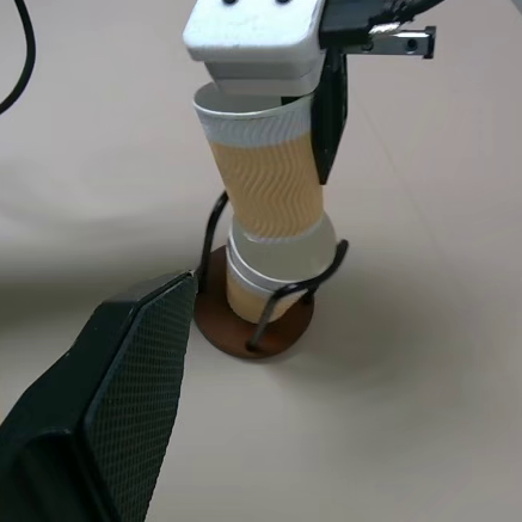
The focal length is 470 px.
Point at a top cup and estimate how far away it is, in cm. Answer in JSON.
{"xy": [259, 136], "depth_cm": 22.1}
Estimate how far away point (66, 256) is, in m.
0.384
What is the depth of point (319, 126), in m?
0.237
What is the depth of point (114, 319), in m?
0.073
